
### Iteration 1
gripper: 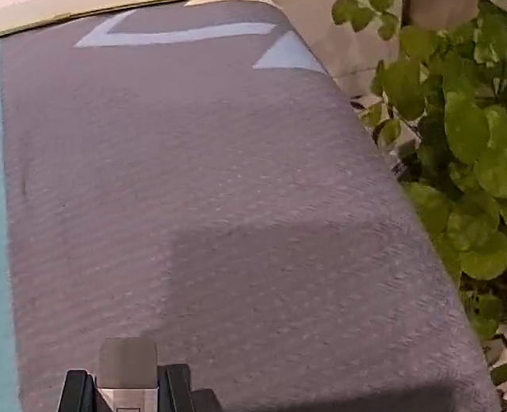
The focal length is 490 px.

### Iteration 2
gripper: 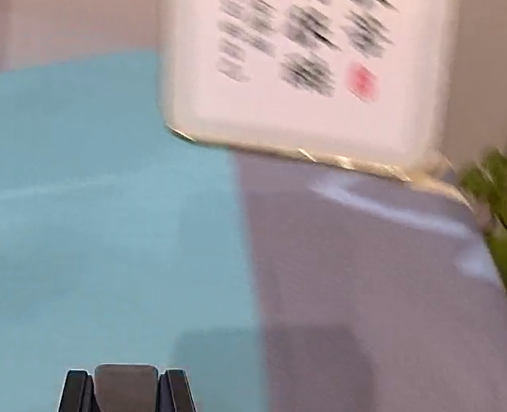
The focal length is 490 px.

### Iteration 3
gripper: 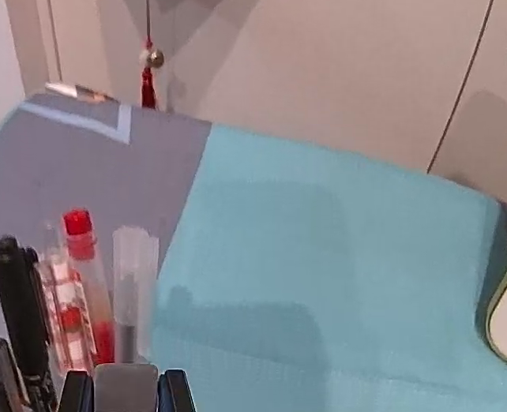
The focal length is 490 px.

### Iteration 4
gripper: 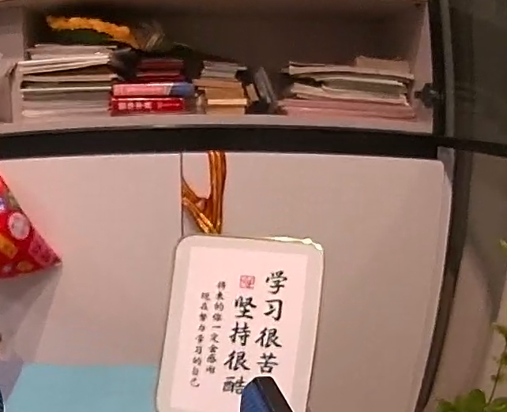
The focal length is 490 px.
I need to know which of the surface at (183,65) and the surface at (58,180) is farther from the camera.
surface at (183,65)
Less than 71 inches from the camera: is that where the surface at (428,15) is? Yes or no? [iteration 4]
Yes.
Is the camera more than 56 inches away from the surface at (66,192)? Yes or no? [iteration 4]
No.
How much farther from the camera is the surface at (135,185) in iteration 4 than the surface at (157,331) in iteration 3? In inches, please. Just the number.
23.5
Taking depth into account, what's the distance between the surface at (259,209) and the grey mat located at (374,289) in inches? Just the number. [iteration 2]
3.4
